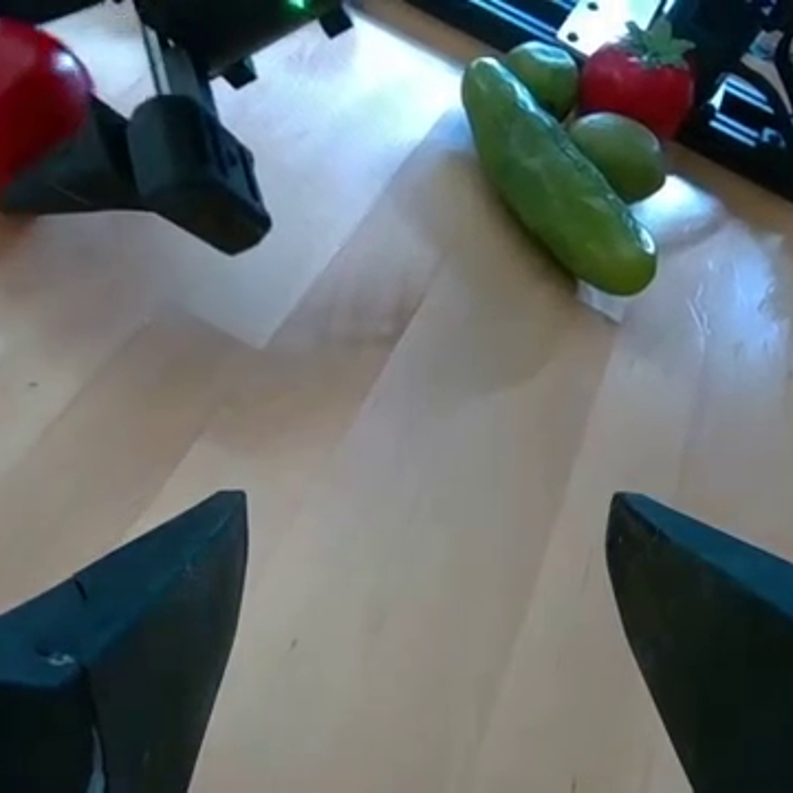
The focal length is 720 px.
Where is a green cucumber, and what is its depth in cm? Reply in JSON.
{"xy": [556, 190], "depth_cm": 36.3}
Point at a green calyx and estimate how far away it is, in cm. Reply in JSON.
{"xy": [653, 42], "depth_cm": 42.0}
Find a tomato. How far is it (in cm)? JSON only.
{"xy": [7, 78], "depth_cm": 25.7}
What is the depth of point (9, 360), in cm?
27.3
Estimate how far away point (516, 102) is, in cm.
38.6
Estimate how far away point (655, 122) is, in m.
0.422
